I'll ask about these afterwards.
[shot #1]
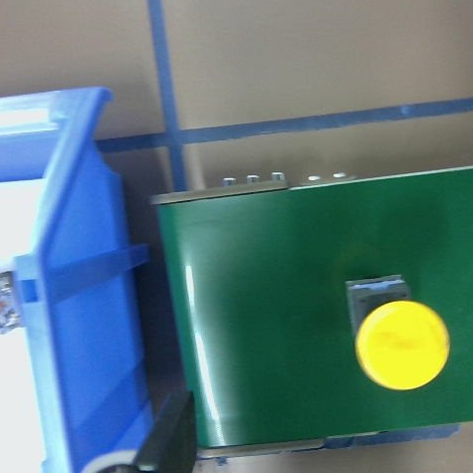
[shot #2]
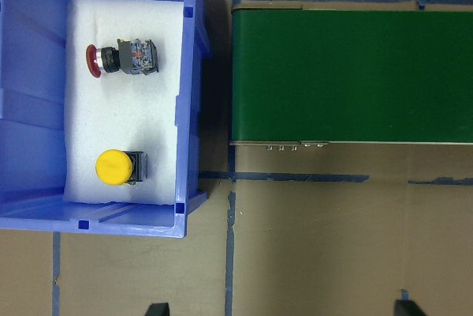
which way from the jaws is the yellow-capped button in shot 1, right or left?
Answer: Right
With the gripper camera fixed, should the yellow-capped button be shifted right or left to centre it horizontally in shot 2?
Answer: Right
